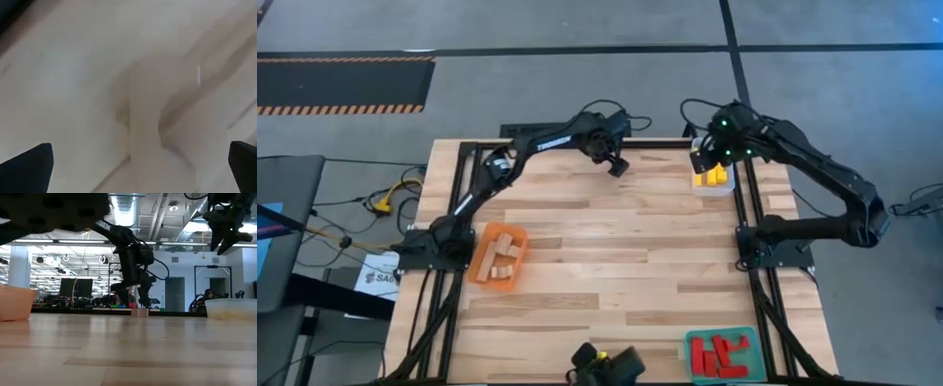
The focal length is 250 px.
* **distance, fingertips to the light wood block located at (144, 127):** 0.034m
